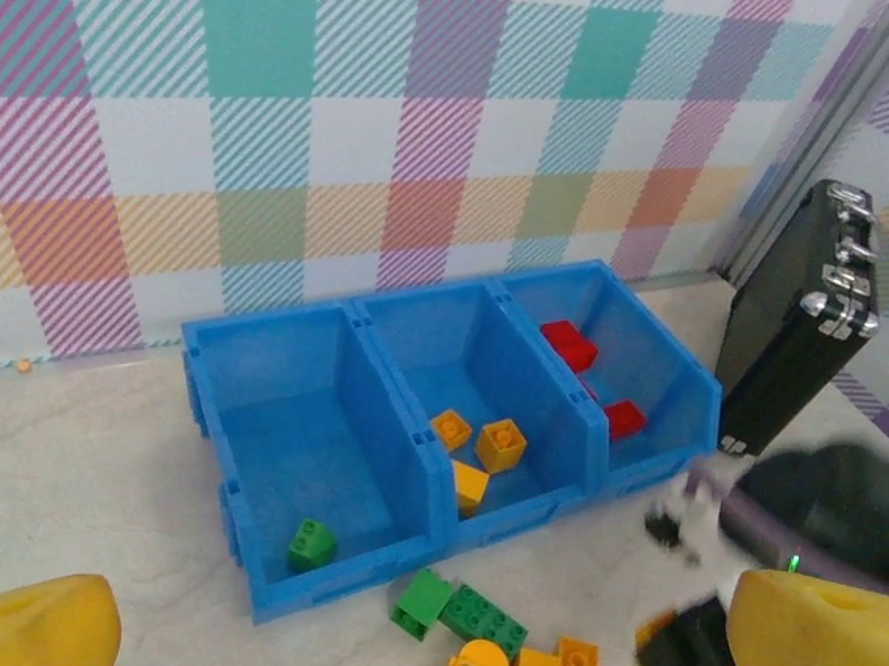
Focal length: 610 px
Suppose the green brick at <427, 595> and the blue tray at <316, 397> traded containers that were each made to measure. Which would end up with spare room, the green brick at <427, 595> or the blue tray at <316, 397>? the green brick
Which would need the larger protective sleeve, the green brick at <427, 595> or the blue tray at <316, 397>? the blue tray
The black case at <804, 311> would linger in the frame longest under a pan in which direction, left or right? right
